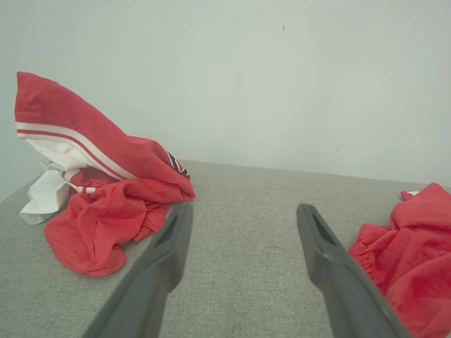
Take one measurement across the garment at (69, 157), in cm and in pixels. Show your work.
True size ≈ 17.8 cm
Opposite edges: (15, 101), (143, 236)
Apparent size = √((143 - 15)² + (236 - 101)²) = 186 px
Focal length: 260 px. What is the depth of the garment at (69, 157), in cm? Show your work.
Depth = focal length · true size / apparent size = 260 · 17.8 / 186 = 24.9 cm
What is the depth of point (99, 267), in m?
0.23
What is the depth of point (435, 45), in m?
0.55
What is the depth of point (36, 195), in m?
0.30
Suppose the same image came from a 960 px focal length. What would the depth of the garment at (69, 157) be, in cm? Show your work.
Depth = focal length · true size / apparent size = 960 · 17.8 / 186 = 91.9 cm
